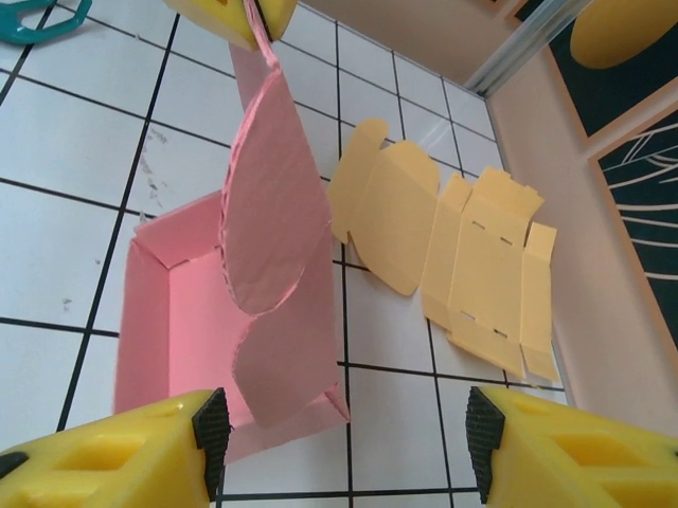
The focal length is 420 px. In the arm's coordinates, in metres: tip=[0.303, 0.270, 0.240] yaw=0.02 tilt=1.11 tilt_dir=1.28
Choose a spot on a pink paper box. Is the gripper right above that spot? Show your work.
Pink paper box: pixel (229, 246)
Going straight down, the gripper lands at: (156, 479)
Gap right in the image ≈ -0.030 m (measured in the arm's xy plane; from this camera angle, the point appears right of the landing spot)
Gap up in the image ≈ 0.040 m
Image right, in the arm's axes = (cos(yaw), sin(yaw)) = (cos(0.02), sin(0.02)) = (1.000, 0.020)
Image up, in the arm's axes = (-sin(yaw), cos(yaw)) = (-0.020, 1.000)
Move = gap right · image right + gap up · image up = -0.030 · (1.000, 0.020) + 0.040 · (-0.020, 1.000) = (-0.031, 0.039) m
Target = tip + move = (0.303, 0.270) + (-0.031, 0.039) = (0.272, 0.309) m
Distance to move = √((-0.031)² + 0.039²) = 0.050 m
Lined up (within 0.02 m)? 0.050 ≥ 0.02, so no
